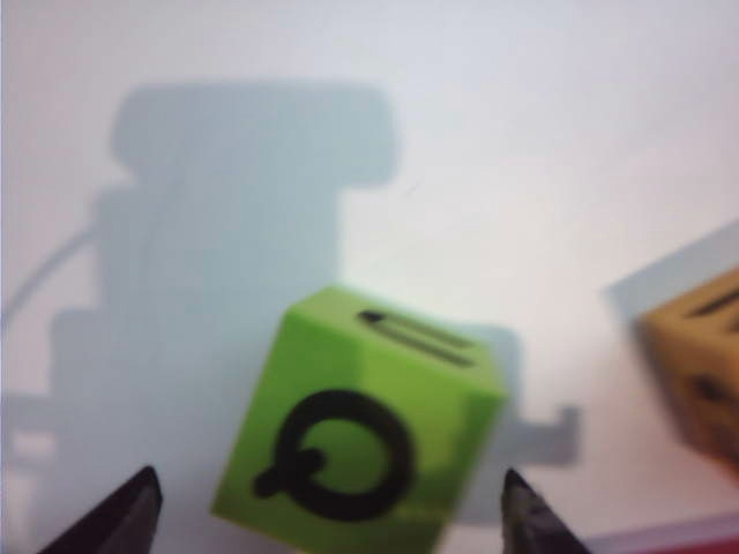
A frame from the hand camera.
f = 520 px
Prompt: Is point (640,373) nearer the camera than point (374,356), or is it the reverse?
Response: point (374,356)

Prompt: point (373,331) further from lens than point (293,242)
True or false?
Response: false

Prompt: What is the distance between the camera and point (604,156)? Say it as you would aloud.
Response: fifteen centimetres

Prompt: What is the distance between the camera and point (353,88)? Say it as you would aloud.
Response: fifteen centimetres

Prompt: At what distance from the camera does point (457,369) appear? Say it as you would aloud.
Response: twelve centimetres

